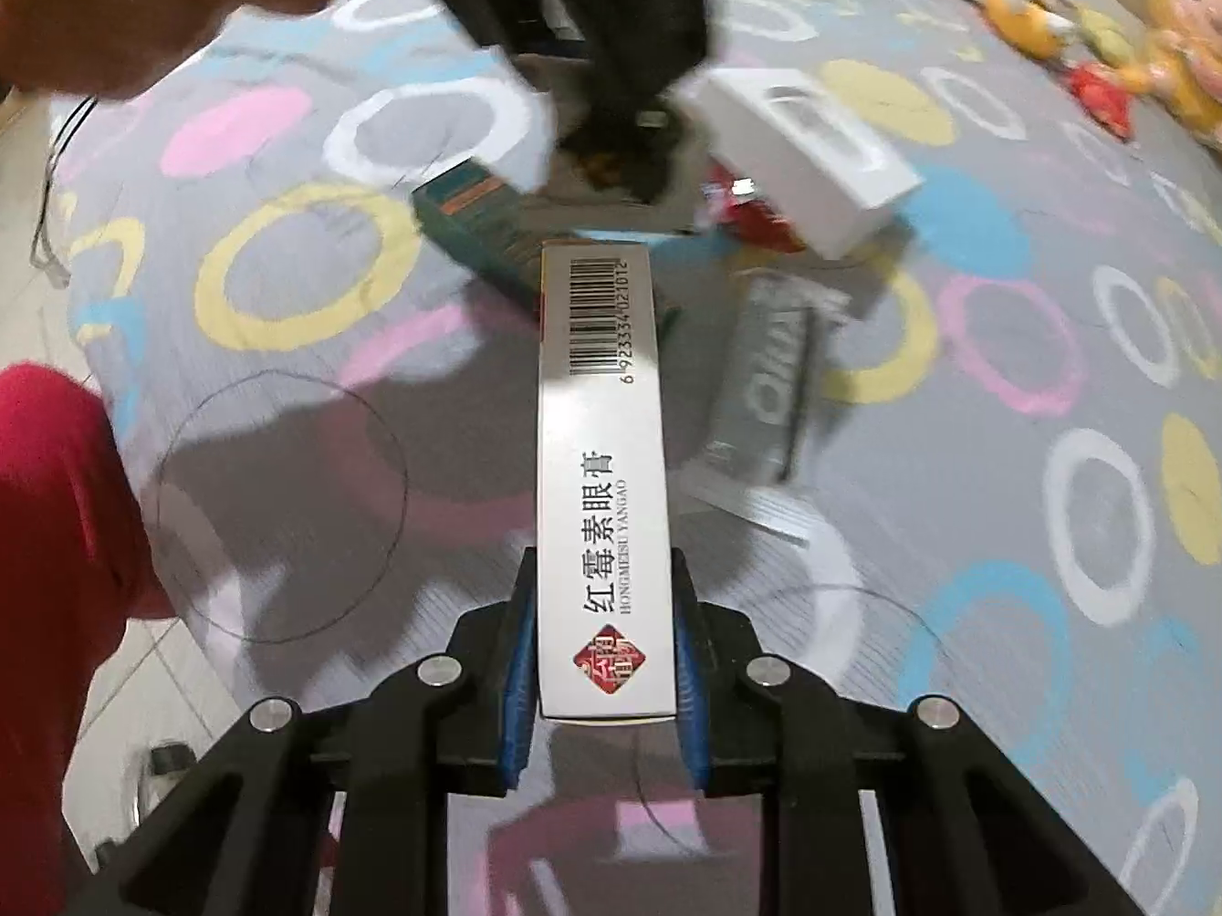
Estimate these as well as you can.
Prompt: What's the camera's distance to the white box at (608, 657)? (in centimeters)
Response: 8.7cm.

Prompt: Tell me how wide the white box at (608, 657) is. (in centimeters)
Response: 2.2cm.

